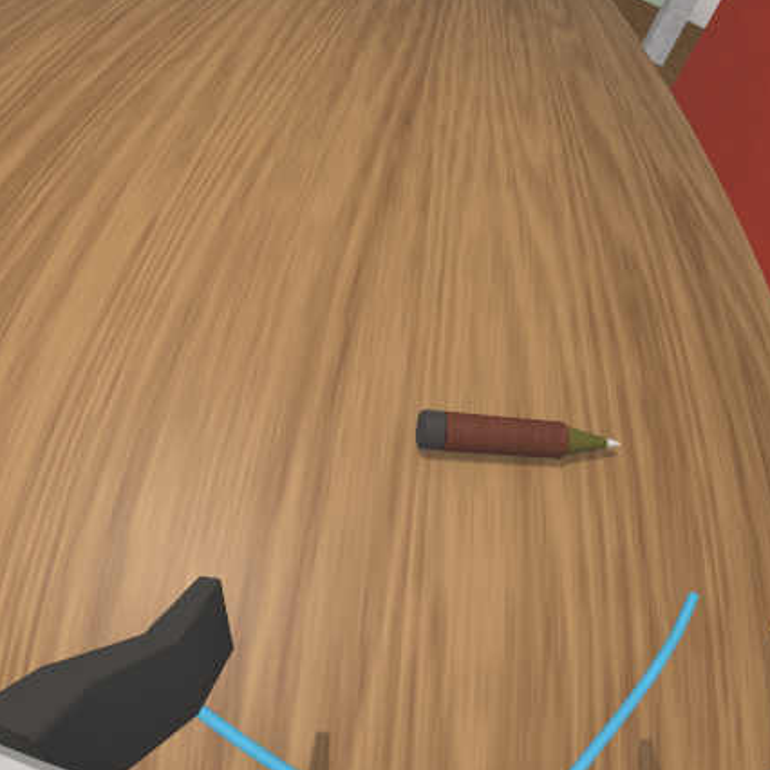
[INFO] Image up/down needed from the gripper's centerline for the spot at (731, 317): up
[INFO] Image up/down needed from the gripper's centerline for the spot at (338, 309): up
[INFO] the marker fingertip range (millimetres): 160
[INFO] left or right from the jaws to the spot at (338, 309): left
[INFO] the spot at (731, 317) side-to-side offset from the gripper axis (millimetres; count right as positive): 197
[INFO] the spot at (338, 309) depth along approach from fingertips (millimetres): 205
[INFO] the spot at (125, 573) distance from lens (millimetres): 185
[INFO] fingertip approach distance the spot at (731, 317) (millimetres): 300
